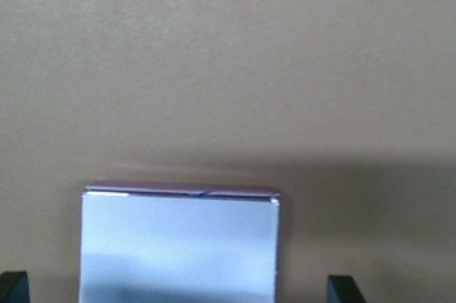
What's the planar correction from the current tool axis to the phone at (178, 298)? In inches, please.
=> left: 0.1; down: 0.6
